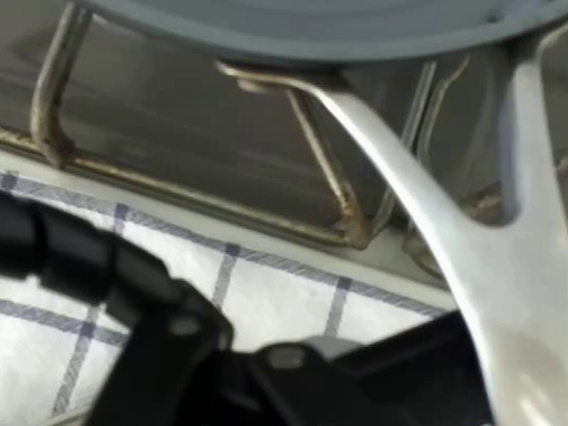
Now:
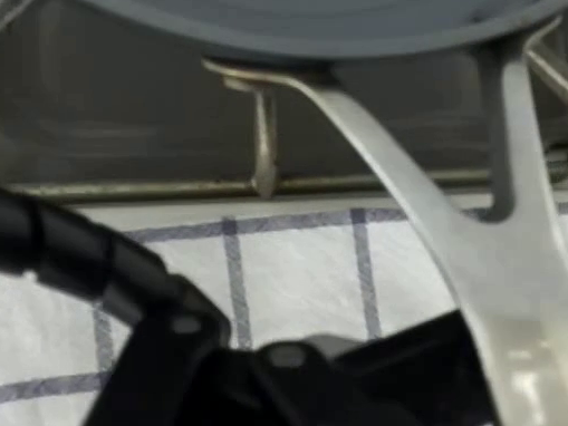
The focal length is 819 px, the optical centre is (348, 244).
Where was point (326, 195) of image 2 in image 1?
[114, 183]
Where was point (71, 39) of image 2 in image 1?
out of view
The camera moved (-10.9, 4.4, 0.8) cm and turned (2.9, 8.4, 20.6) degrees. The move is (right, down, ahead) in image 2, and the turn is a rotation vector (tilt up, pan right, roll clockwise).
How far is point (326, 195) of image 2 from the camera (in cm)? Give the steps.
Match in image 1: (114, 183)
Lens distortion: small
Corrected for the turn = (114, 183) rotated by (-2.9, -8.4, -20.6) degrees = (-20, 335)
Disparity in x = -20 - 326 = -346 px
Pixels from centre = -20 - 348 = -368 px
Depth = (focal length * move right - pixels from centre * move ahead) / disparity = (819 * (-10.9) - (-368) * 0.8) / (-346) = (-8927.1 - (-294.4)) / (-346) = -8632.7 / (-346) = 25.0 cm
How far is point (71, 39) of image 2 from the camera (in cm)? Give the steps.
Match in image 1: out of view, so can't triangulate
Depth by eye: about 26.0 cm
